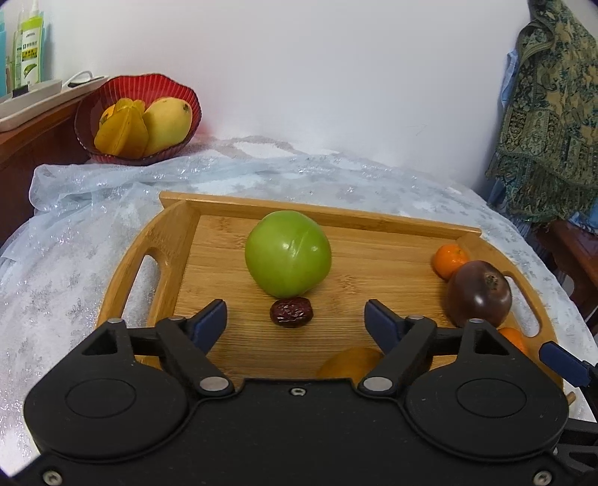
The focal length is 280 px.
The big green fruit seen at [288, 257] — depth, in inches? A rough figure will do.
That's 7 in.
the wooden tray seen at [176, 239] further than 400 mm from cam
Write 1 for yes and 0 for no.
0
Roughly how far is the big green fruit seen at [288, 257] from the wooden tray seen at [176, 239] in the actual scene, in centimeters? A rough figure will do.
I get 10 cm.
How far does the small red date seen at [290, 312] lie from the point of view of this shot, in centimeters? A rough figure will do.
Estimated at 18 cm.
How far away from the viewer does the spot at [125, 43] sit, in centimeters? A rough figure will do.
39 cm, roughly.
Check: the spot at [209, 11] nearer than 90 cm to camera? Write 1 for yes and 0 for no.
1
